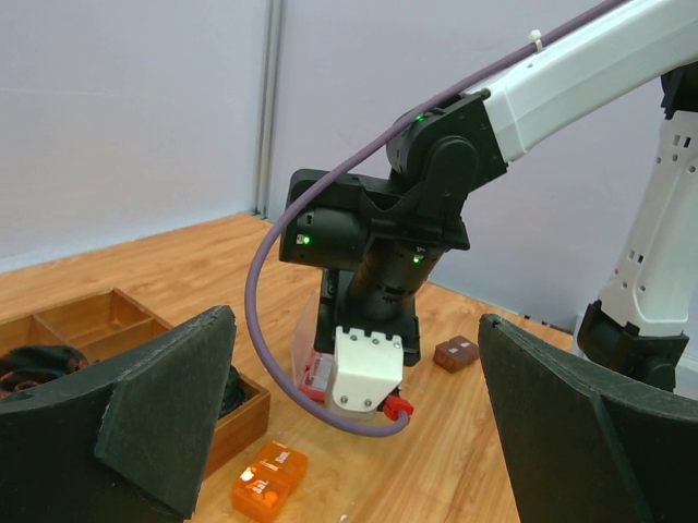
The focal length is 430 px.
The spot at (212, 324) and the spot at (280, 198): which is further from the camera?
the spot at (280, 198)

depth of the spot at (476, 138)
11.1 inches

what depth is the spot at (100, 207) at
27.6 inches

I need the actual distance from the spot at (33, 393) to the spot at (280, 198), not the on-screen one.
38.1 inches

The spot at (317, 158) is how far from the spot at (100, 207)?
17.2 inches

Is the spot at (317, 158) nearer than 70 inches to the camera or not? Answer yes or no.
yes

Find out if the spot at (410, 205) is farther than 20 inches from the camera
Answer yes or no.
no

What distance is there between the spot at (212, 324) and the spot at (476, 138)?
8.7 inches

